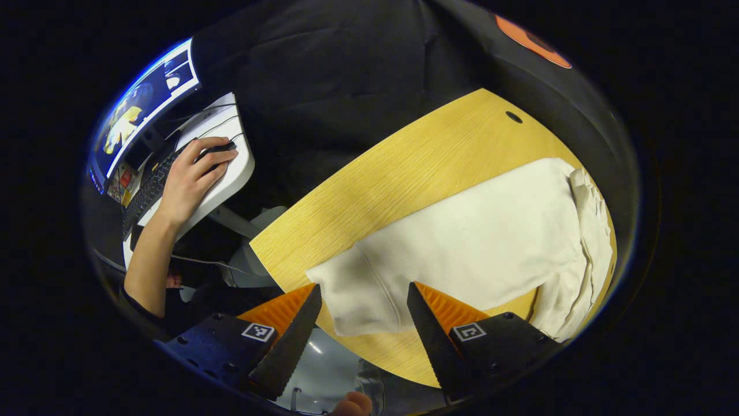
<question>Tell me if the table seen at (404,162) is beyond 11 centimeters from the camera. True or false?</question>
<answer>True</answer>
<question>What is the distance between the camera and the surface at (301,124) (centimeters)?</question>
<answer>About 61.7 centimeters</answer>
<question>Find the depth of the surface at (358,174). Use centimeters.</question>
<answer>About 21.4 centimeters</answer>
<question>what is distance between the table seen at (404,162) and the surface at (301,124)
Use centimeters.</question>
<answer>About 59.5 centimeters</answer>
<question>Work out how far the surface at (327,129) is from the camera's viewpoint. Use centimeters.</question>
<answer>About 67.7 centimeters</answer>
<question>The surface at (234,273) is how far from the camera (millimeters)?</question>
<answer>About 942 millimeters</answer>
